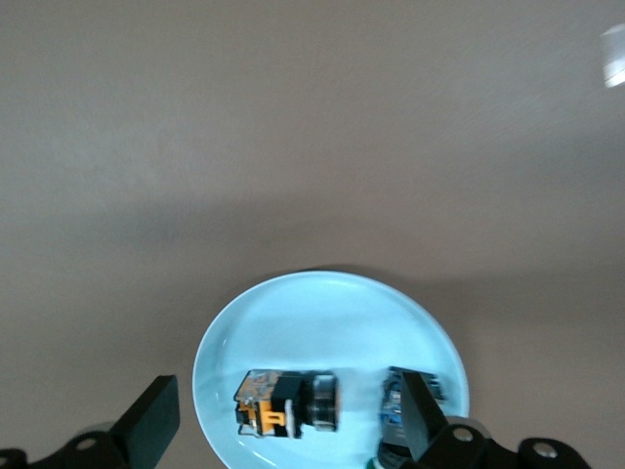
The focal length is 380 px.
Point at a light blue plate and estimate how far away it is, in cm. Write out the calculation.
Position in the image: (348, 324)
Edge pixels: (193, 369), (463, 369)
Apparent size = 463 − 193 = 270 px
True size ≈ 17.9 cm
Depth = focal length × true size / apparent size = 380 × 17.9 / 270 = 25.2 cm
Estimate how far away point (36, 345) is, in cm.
29.5
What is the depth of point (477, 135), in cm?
22.3
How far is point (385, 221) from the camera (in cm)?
24.1
